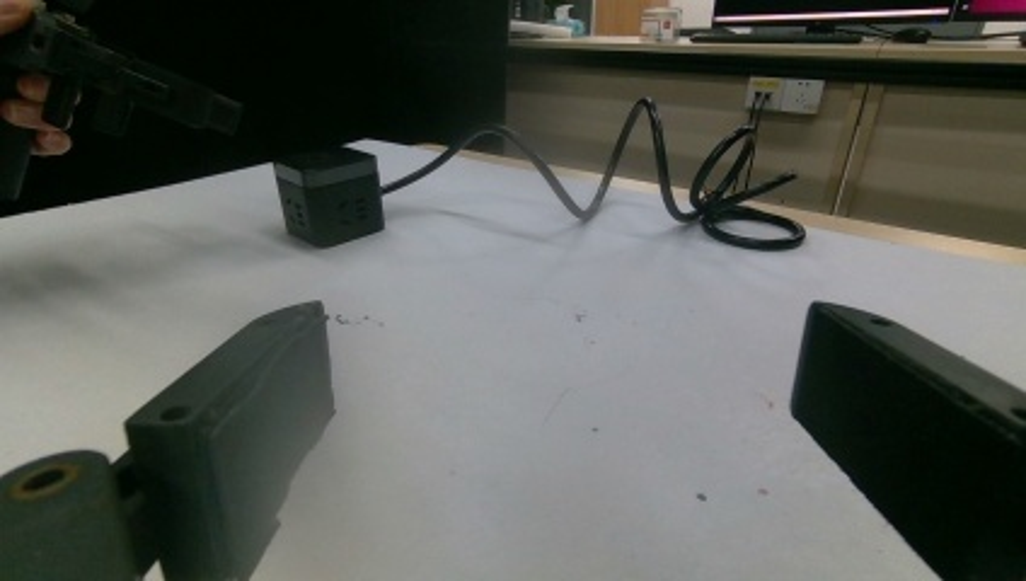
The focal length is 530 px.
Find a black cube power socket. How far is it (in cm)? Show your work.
Pixel: (330, 185)
Opposite edges: (280, 205), (378, 189)
Size in the image = √((378 - 280)² + (205 - 189)²) = 99 px
Actual size ≈ 7.2 cm
Depth = focal length · actual size / size in the image = 530 · 7.2 / 99 = 38.5 cm
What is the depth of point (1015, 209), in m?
1.159
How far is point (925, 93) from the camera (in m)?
1.175
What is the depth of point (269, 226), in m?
0.417
